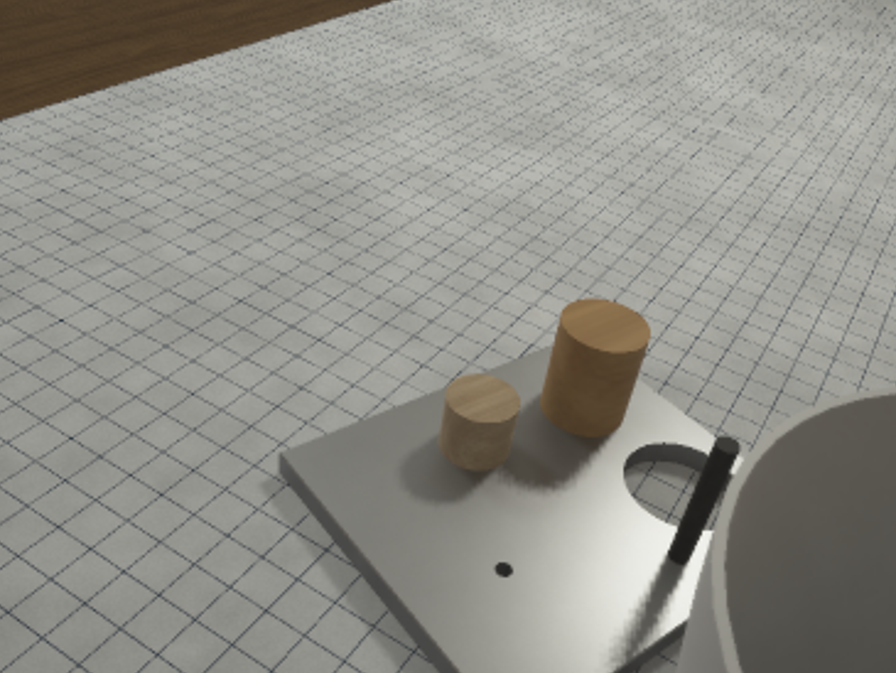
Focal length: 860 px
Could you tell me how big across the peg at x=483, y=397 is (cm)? roughly 2.5 cm
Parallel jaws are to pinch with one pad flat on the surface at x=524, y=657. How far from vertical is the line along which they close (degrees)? roughly 0 degrees
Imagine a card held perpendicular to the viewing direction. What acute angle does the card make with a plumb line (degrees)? roughly 36 degrees
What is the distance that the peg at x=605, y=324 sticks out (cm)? roughly 3.8 cm
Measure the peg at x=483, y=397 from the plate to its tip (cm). roughly 2.1 cm
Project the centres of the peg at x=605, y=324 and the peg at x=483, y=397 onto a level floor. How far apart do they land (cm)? roughly 4.8 cm
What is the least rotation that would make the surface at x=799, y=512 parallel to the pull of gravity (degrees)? roughly 8 degrees
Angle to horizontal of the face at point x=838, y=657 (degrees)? roughly 79 degrees
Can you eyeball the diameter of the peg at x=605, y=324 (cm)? roughly 3.2 cm
